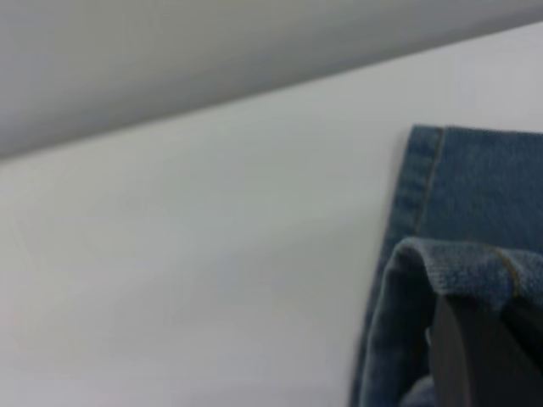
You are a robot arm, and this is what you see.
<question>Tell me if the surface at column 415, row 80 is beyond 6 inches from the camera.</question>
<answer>Yep.</answer>
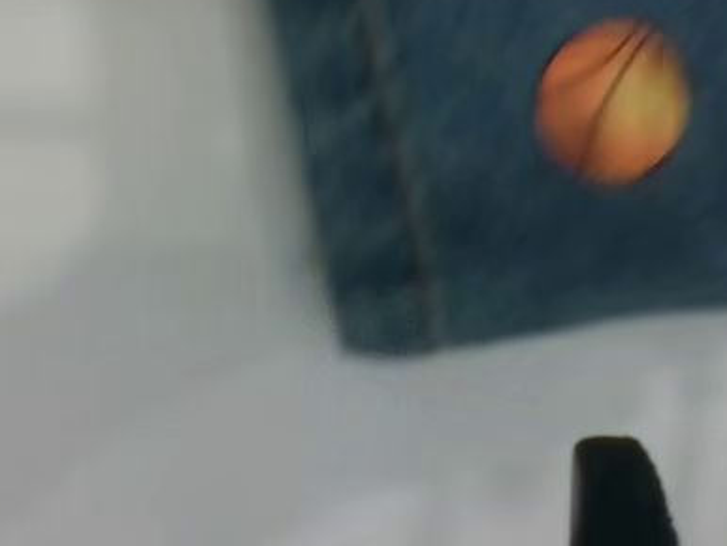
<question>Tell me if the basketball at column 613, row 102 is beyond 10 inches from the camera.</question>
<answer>Nope.</answer>
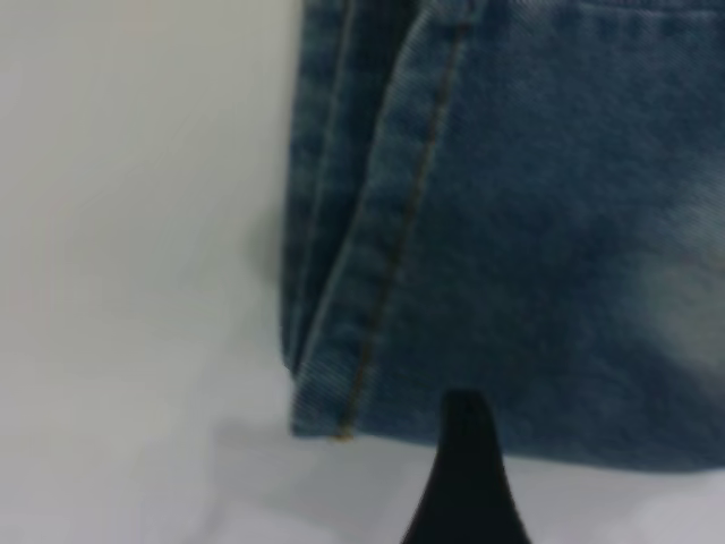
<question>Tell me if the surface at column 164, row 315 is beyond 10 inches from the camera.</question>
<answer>Nope.</answer>
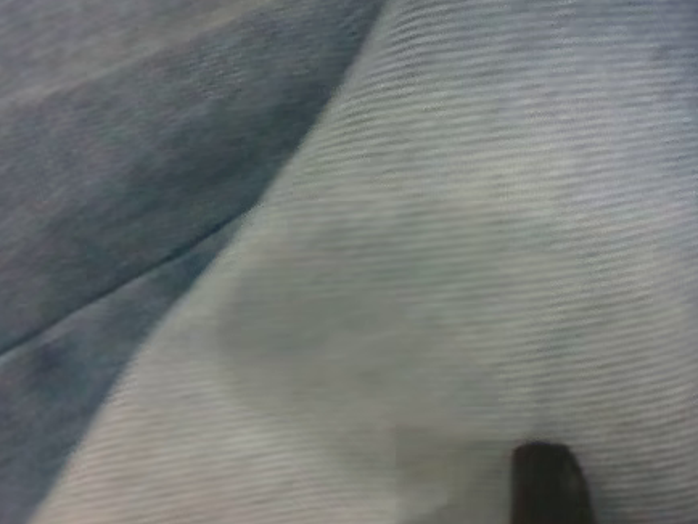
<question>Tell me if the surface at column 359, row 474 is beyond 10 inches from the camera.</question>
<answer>Nope.</answer>
